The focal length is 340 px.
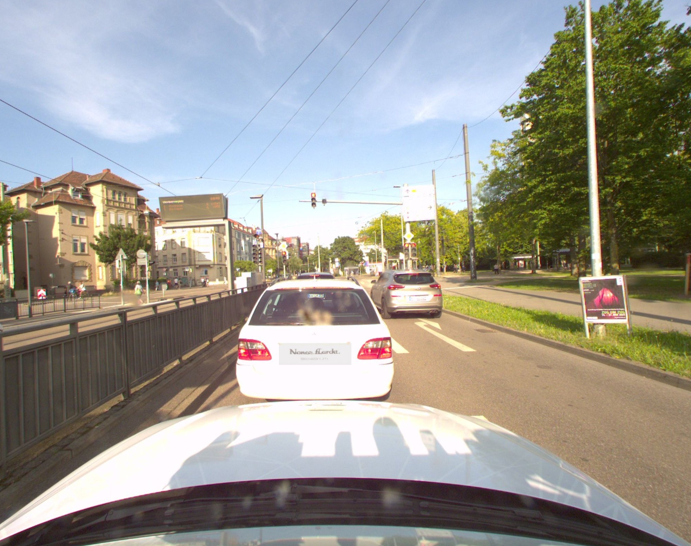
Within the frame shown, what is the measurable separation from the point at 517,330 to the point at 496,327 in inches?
32.1

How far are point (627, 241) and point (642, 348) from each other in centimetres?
1384

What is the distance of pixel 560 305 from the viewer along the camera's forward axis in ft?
37.9

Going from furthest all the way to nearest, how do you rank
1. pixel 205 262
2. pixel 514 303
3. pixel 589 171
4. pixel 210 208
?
pixel 205 262
pixel 514 303
pixel 210 208
pixel 589 171

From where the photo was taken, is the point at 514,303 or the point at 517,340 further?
the point at 514,303

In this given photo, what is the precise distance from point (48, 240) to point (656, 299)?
57.6 meters

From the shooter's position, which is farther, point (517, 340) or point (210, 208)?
point (210, 208)

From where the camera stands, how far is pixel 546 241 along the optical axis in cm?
1836

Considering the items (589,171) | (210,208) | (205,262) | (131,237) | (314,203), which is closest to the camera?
(589,171)

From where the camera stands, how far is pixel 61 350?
101 inches

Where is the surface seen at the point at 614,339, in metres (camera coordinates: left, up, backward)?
(-4.92, -1.21, -6.73)

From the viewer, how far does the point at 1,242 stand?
1121 inches

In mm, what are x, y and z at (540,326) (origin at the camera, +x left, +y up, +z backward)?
(-4516, -1257, -8384)

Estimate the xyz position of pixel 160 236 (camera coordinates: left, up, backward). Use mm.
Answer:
(43717, 8527, -75155)

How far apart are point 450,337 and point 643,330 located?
3.40 metres

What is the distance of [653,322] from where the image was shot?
8.03 metres

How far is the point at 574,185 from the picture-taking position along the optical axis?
50.7ft

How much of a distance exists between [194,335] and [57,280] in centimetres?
4970

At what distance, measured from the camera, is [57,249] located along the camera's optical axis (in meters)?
40.4

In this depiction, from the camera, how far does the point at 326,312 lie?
351 cm

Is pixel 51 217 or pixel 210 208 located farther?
pixel 51 217

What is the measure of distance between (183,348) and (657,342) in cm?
787

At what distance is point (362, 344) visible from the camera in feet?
11.4
